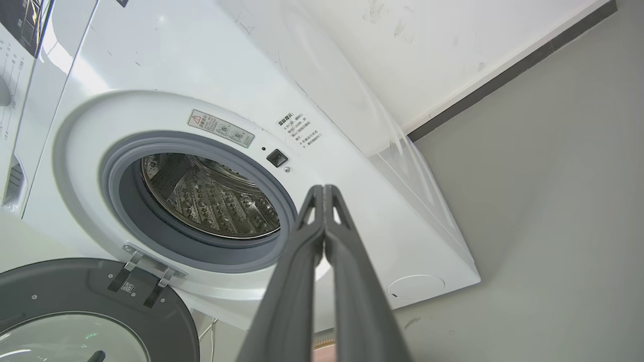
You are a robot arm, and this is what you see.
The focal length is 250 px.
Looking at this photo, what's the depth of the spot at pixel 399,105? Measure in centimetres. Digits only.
88.7
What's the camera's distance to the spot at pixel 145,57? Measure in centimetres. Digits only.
25.6
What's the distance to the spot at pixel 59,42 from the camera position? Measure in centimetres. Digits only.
25.3
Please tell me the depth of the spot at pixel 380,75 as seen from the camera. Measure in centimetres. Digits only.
82.6
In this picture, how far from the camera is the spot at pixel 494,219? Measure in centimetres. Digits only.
57.0
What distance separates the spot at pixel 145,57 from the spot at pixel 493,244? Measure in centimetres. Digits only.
69.2
